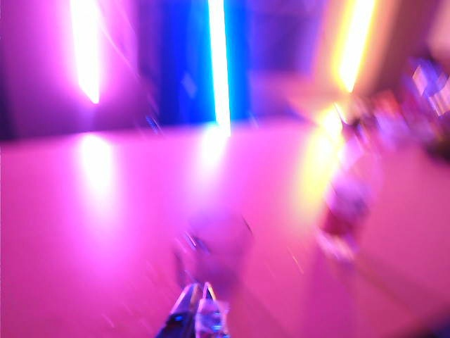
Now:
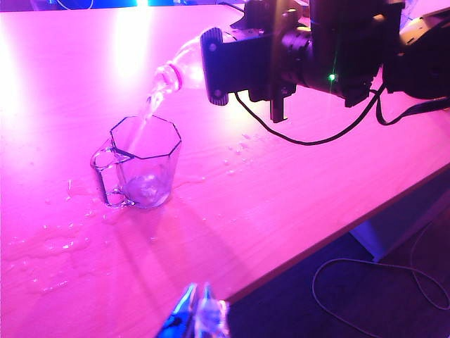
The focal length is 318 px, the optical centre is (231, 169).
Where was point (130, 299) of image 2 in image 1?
out of view
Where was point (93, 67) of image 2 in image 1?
[183, 181]
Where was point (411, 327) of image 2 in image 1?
out of view
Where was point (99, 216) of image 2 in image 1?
hidden
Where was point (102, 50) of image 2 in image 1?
[191, 167]
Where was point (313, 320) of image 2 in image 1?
out of view
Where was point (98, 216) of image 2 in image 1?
hidden
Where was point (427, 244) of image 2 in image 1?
out of view
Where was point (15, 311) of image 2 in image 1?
out of view
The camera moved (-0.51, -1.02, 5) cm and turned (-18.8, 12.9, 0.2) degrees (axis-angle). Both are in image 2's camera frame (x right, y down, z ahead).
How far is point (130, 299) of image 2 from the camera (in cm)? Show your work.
Same point in image 1: out of view, so can't triangulate
Estimated depth ≈ 34.6 cm
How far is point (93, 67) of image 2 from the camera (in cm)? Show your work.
Same point in image 1: (183, 181)
Lens distortion: small
Corrected for the turn = (183, 181) rotated by (18.8, -12.9, -0.2) degrees = (101, 71)
Parallax in x = 101 - 93 = 8 px, too small to triangulate
Estimated depth ≈ 64.6 cm
